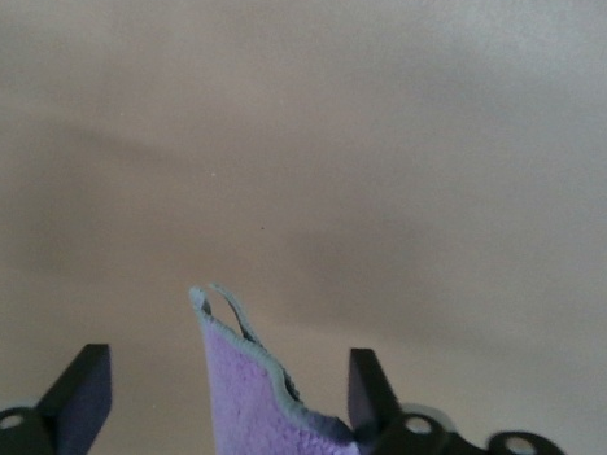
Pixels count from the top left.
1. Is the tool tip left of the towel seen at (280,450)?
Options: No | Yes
Yes
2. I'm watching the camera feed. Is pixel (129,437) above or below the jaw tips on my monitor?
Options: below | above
below
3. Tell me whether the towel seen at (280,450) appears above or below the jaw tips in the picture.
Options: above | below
below
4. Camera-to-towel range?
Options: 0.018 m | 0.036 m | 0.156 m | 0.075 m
0.156 m
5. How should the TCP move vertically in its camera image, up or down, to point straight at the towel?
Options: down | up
down
